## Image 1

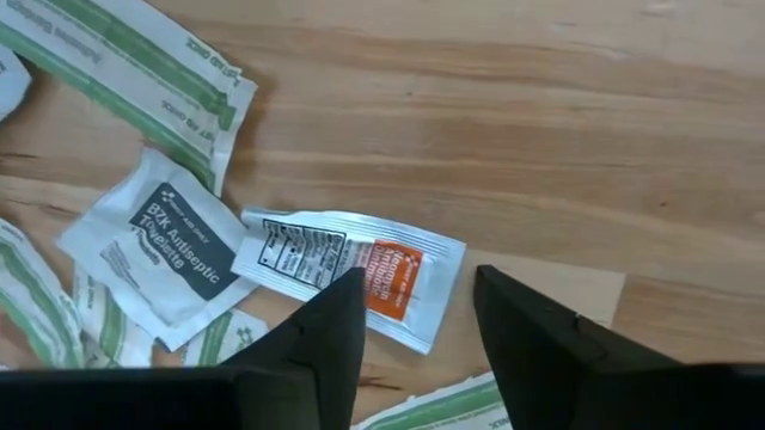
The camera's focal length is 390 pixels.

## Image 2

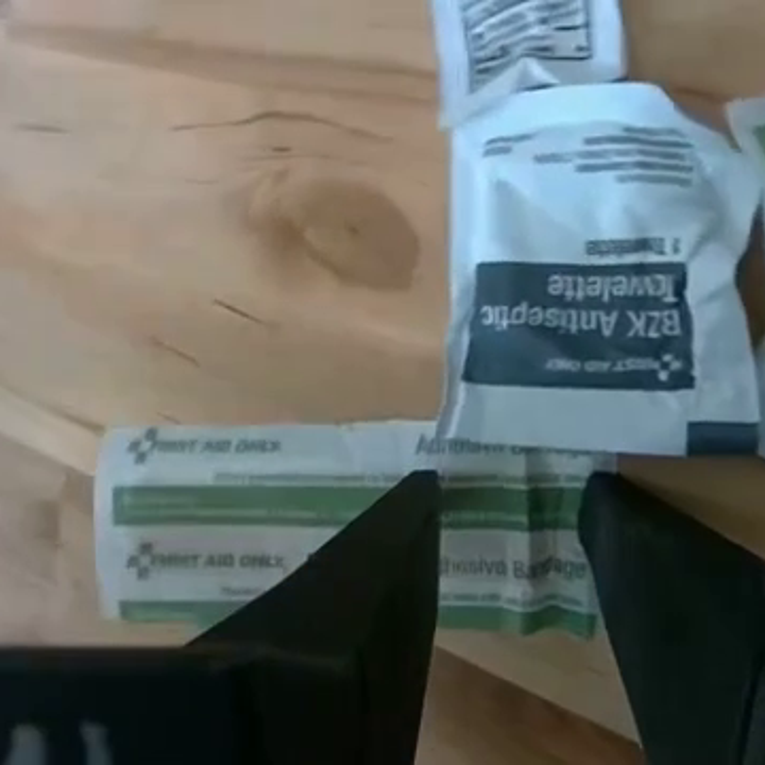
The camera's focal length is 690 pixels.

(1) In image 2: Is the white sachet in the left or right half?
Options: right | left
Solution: right
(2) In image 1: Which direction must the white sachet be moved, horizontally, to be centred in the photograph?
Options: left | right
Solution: right
